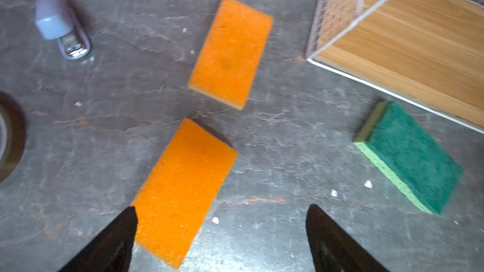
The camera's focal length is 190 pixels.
For someone standing behind the camera and facing the same way, is the dark green sponge seen at (392, 140) to their right or left of the orange rectangular sponge seen at (173, 200)?
A) left
B) right
B)

For the dark green sponge seen at (392, 140) to have a smaller x coordinate than the orange rectangular sponge seen at (173, 200), which way must the x-axis increase across the image: left or right?
A) right
B) left
B)

If you swept your eyes up from the bottom edge of the picture, which of the dark green sponge seen at (392, 140) or the orange rectangular sponge seen at (173, 200) would you come to first?
A) the orange rectangular sponge
B) the dark green sponge
A)

